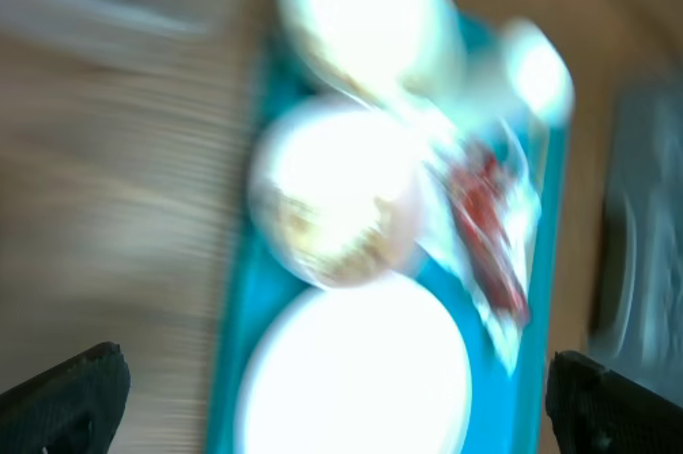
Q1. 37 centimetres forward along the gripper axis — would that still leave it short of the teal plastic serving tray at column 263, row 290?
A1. no

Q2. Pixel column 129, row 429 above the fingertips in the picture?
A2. no

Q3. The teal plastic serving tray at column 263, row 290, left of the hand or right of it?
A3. left

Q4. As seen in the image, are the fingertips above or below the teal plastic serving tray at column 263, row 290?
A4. below

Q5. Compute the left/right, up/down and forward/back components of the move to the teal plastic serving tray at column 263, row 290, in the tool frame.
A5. left by 4.9 centimetres; down by 10.2 centimetres; forward by 16.7 centimetres

